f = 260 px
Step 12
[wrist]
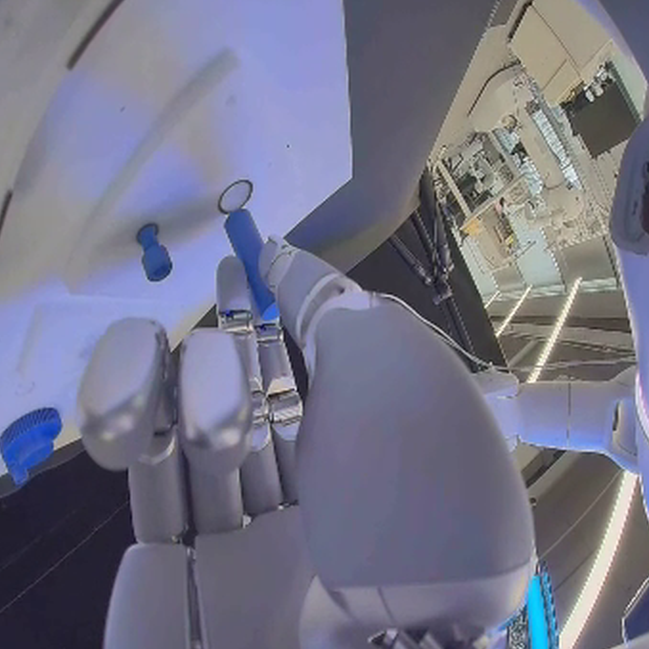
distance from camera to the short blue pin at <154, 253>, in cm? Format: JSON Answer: {"estimate_cm": 10.3}
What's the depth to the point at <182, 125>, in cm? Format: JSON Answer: {"estimate_cm": 8.3}
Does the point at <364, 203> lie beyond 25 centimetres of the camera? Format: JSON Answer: {"estimate": true}
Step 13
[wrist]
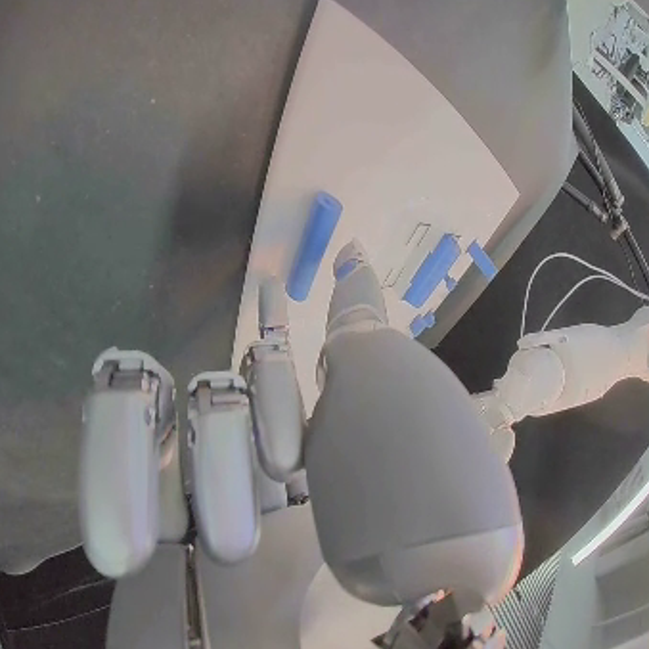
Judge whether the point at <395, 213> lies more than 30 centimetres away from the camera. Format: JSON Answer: {"estimate": false}
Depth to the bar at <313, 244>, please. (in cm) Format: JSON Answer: {"estimate_cm": 11.9}
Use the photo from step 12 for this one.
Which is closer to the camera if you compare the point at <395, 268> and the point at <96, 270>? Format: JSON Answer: {"estimate": "point at <96, 270>"}
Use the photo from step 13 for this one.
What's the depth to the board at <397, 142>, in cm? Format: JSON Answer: {"estimate_cm": 12.6}
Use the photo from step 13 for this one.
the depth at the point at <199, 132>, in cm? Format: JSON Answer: {"estimate_cm": 7.5}
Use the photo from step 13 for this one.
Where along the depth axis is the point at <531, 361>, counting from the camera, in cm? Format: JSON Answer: {"estimate_cm": 34.5}
